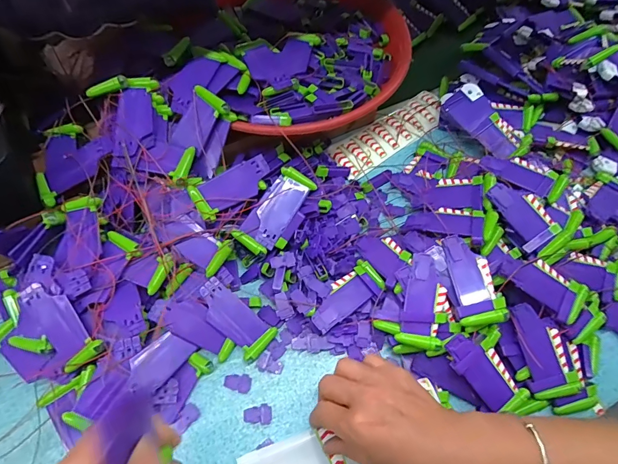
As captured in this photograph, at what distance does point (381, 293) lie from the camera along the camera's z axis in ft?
1.29

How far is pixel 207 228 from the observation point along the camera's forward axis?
1.311 ft

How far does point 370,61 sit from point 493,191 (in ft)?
0.73

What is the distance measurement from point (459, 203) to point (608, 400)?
24.6cm

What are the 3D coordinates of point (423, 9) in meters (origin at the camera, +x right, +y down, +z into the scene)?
(0.197, -0.381, 0.639)

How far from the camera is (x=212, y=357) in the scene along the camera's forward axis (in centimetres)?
38.2

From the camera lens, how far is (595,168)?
48.6 cm

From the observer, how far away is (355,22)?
50.1 cm

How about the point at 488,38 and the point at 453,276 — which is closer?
the point at 453,276

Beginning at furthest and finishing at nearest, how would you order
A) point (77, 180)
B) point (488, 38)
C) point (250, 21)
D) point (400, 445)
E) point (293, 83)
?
point (488, 38)
point (250, 21)
point (293, 83)
point (77, 180)
point (400, 445)

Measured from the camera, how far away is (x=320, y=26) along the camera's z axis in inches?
19.68

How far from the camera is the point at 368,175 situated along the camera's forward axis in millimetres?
473

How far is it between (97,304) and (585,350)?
490mm

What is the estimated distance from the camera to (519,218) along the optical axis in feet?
1.25

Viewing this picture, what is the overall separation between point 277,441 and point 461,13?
698 mm

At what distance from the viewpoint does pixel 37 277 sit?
0.36 m

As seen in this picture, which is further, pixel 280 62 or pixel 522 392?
pixel 280 62

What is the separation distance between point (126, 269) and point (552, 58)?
2.024ft

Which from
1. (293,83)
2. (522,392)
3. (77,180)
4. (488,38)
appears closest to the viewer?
(522,392)

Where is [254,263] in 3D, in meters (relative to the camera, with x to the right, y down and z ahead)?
(-0.061, 0.036, 0.418)

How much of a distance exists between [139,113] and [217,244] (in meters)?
0.16

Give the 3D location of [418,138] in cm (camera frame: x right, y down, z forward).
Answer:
(14.8, -12.5, 50.0)
